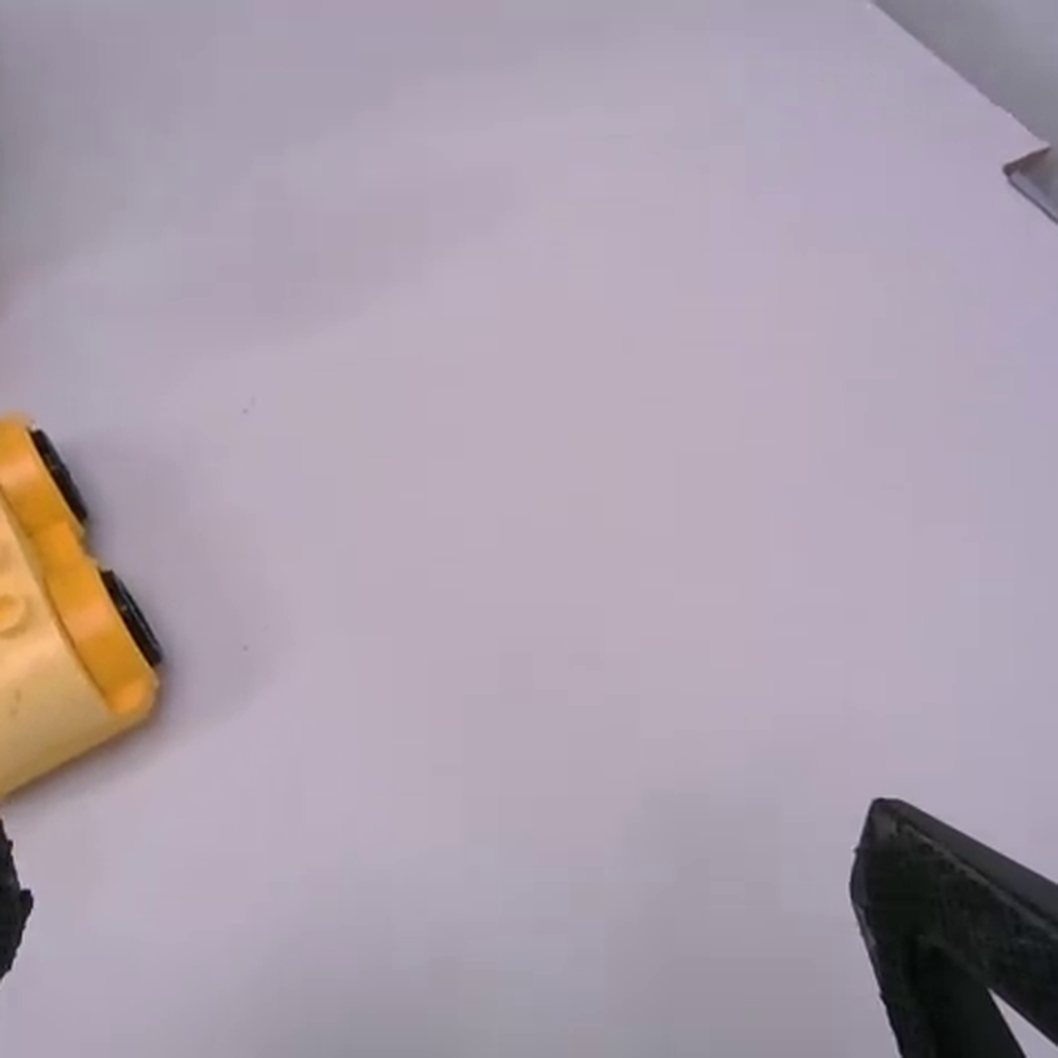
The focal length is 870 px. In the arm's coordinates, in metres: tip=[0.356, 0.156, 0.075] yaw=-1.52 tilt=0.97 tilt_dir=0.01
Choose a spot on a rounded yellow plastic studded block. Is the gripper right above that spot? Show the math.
Rounded yellow plastic studded block: at (18, 655)
Where the gripper would land: (412, 944)
Gap right in the picture ~ -0.084 m
Gap up in the picture ~ 0.051 m
Picture right, in the arm's axes = (cos(yaw), sin(yaw)) = (cos(-1.52), sin(-1.52)) = (0.051, -0.999)
Picture up, in the arm's axes = (-sin(yaw), cos(yaw)) = (0.999, 0.051)
Move = gap right * picture right + gap up * picture up = -0.084 * (0.051, -0.999) + 0.051 * (0.999, 0.051) = (0.047, 0.087) m
New position = tip + move = (0.356, 0.156) + (0.047, 0.087) = (0.403, 0.243) m
Length of the move = sqrt(0.047**2 + 0.087**2) = 0.099 m
Lined up (within 0.02 m)? 0.099 >= 0.02, so no
